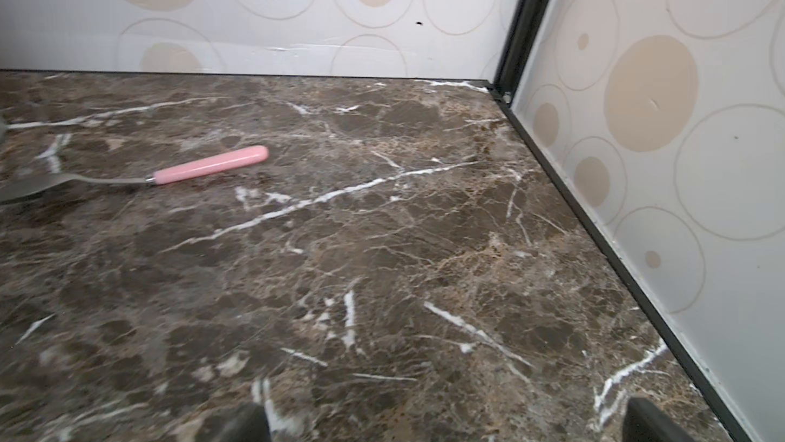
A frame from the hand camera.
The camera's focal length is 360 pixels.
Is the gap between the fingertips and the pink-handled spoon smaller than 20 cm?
No.

